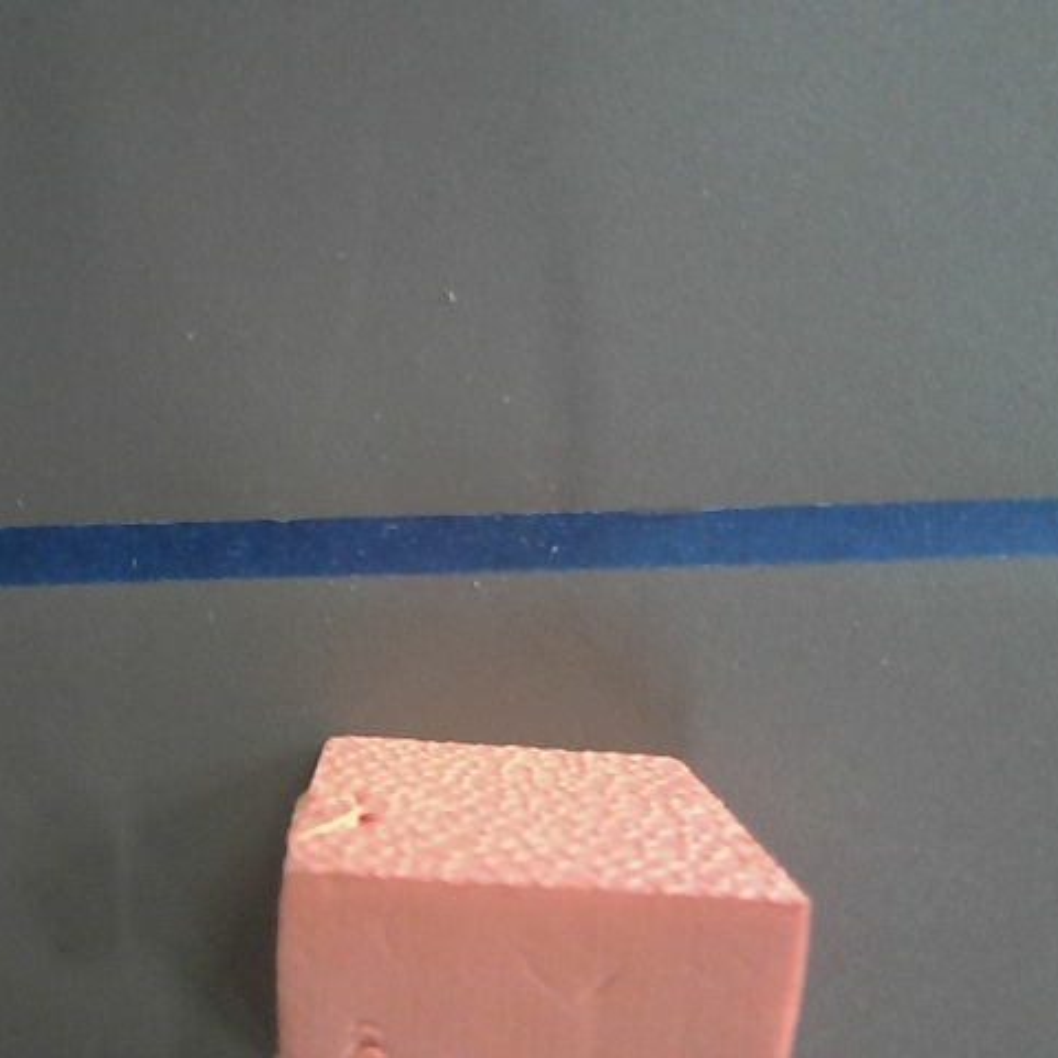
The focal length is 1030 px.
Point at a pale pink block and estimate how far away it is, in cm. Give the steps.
Position in the image: (492, 902)
Opposite edges: (283, 897), (803, 897)
Apparent span = 803 - 283 = 520 px
Real span ~ 6.0 cm
Depth = focal length * real span / apparent span = 1030 * 6.0 / 520 = 11.9 cm
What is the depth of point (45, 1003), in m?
0.18
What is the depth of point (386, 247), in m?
0.17
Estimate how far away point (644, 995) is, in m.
0.12
